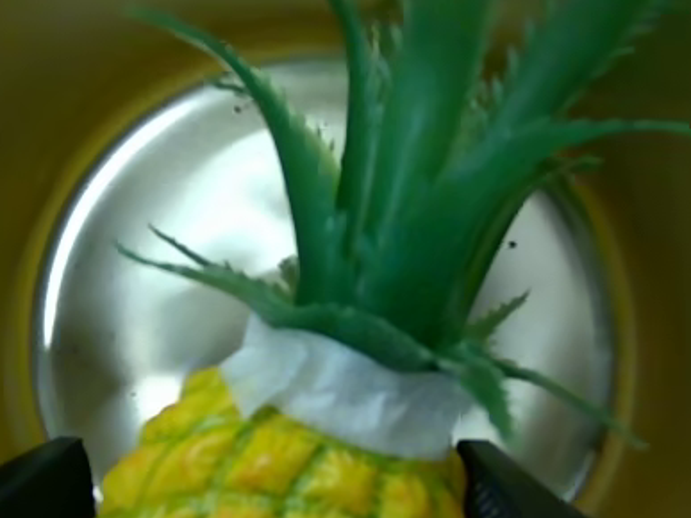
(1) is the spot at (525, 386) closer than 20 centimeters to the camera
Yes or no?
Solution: yes
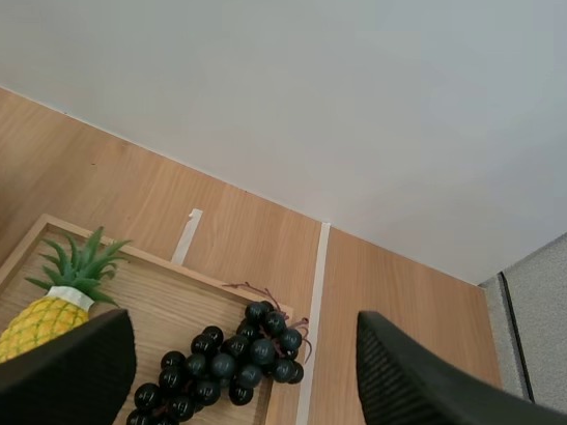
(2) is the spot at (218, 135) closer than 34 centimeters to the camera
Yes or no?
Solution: no
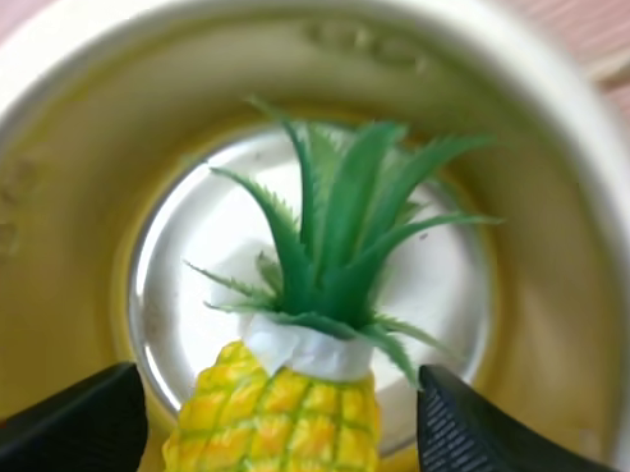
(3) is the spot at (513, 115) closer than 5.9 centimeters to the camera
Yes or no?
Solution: no
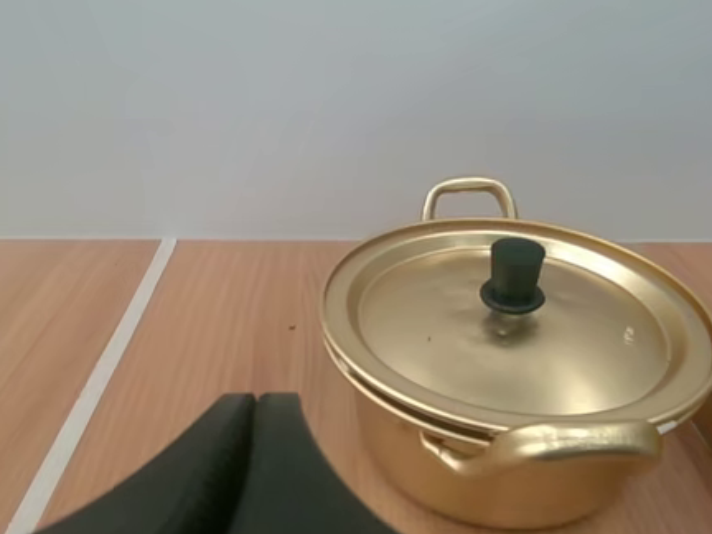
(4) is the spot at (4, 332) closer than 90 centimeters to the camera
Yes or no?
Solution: yes
